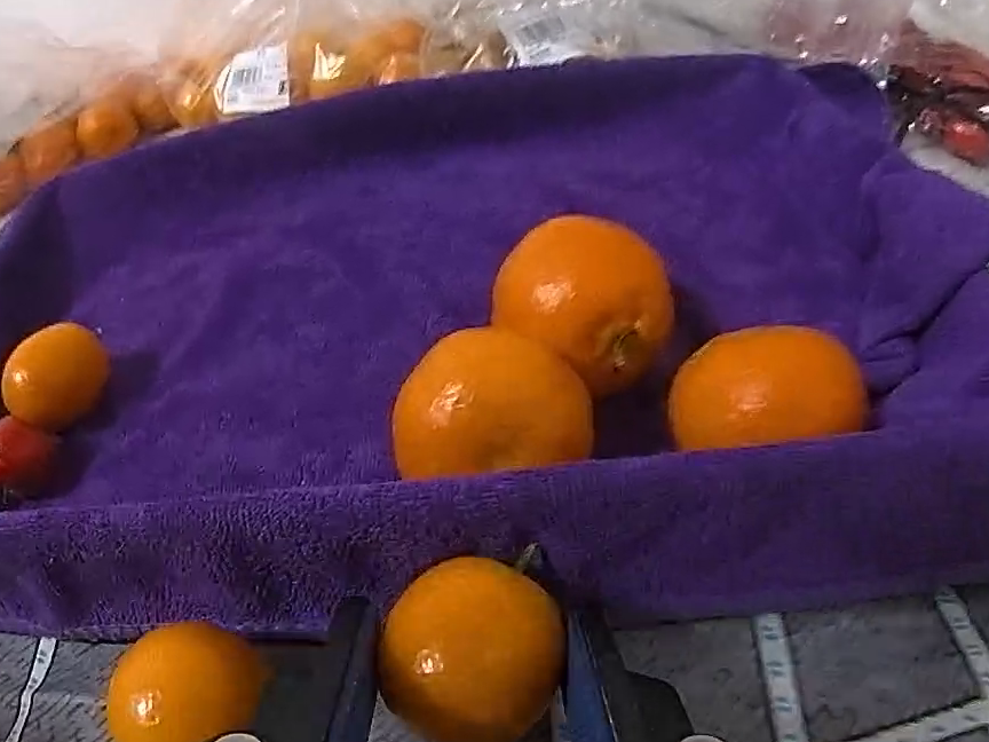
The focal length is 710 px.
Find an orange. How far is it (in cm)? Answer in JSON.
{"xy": [491, 401], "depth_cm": 13.1}
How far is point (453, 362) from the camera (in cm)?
13.6
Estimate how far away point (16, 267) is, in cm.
23.6
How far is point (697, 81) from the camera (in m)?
0.243
